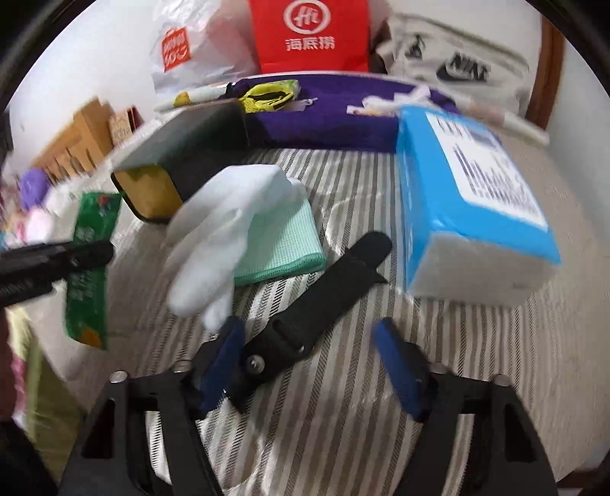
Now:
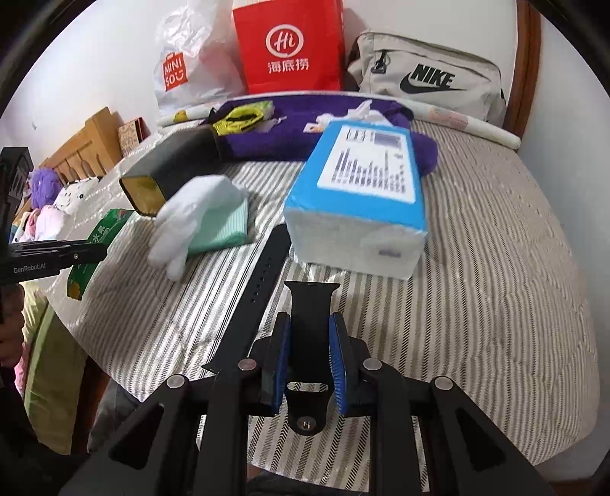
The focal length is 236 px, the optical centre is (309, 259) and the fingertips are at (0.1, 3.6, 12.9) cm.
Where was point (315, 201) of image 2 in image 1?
[470, 222]
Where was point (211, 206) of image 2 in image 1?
[260, 211]
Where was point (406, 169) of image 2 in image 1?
[521, 181]
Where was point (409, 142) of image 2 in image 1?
[499, 144]
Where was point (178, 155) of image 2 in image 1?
[197, 136]
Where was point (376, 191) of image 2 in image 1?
[520, 213]
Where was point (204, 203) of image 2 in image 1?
[253, 207]
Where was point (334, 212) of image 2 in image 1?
[494, 241]
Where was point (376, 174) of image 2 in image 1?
[506, 186]
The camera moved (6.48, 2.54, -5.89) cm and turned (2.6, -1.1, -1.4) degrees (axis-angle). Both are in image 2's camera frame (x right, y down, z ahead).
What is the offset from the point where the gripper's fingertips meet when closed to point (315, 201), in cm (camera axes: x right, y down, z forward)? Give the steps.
Match in image 1: (470, 222)
Lens distortion: too large to triangulate
Depth ≈ 13.7 cm
Right of the camera = (x − centre x) × depth / focal length = (315 − 309) × 13.7 / 236 = 0.3 cm
Down from the camera = (y − centre y) × depth / focal length = (201 − 259) × 13.7 / 236 = -3.4 cm
Offset = (right, down, depth) − fingertips = (0.3, -3.4, 13.7) − (0.1, 3.6, 12.9) = (0.2, -7.0, 0.8) cm
Would closing now pinch that exact spot? no
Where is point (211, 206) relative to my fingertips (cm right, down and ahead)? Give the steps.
Match in image 1: (260, 211)
Lens distortion: too large to triangulate
Depth ≈ 19.9 cm
Right of the camera ≈ -9.0 cm
Down from the camera ≈ -4.9 cm
Offset = (right, down, depth) − fingertips = (-9.0, -4.9, 19.9) − (0.1, 3.6, 12.9) = (-9.1, -8.5, 7.0) cm
Would closing now pinch that exact spot? no
